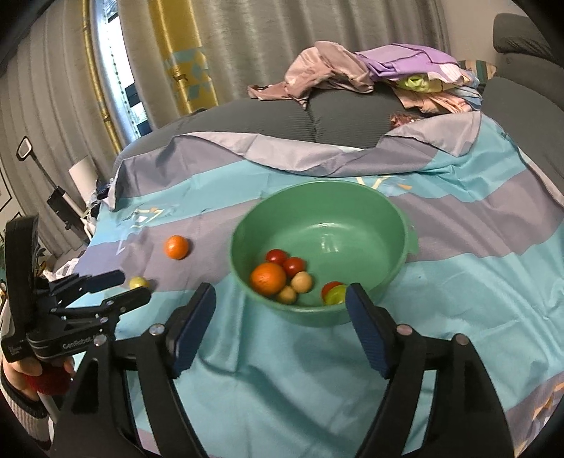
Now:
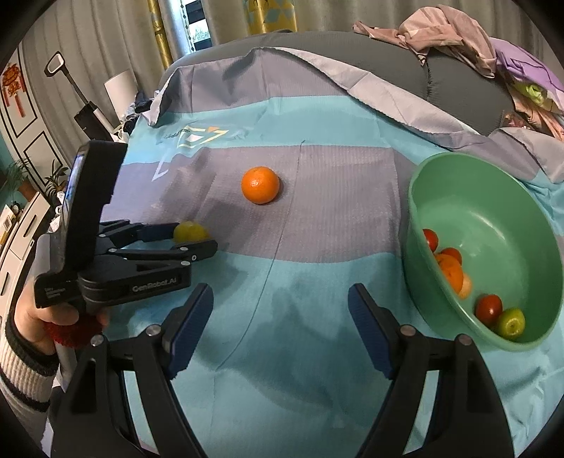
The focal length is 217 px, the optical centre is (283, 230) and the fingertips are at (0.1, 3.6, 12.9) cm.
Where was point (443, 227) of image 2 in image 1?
[298, 243]
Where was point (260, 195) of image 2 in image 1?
[175, 254]
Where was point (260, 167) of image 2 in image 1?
[173, 236]
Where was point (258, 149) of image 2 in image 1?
[176, 222]
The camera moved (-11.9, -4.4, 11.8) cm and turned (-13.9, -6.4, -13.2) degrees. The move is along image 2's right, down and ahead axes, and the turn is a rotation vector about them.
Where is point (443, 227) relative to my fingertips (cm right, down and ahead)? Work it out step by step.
Same point in image 1: (298, 243)
Lens distortion: too large to triangulate
Depth ≈ 19.4 cm
Right of the camera ≈ 17.9 cm
Down from the camera ≈ -0.4 cm
From the fingertips = (right, down, depth) - fingertips = (17.9, -0.4, 19.4) - (0.1, 3.6, 12.9) = (17.8, -4.0, 6.5) cm
Would closing now pinch that exact spot? no
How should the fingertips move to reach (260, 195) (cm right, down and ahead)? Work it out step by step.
Same point in image 1: (175, 254)
Lens distortion: too large to triangulate
Depth ≈ 24.3 cm
Right of the camera = (x - centre x) × depth / focal length = (260 - 283) × 24.3 / 217 = -2.6 cm
Down from the camera = (y - centre y) × depth / focal length = (195 - 230) × 24.3 / 217 = -3.9 cm
From the fingertips = (right, down, depth) - fingertips = (-2.6, -3.9, 24.3) - (0.1, 3.6, 12.9) = (-2.7, -7.5, 11.4) cm
Would closing now pinch that exact spot? no
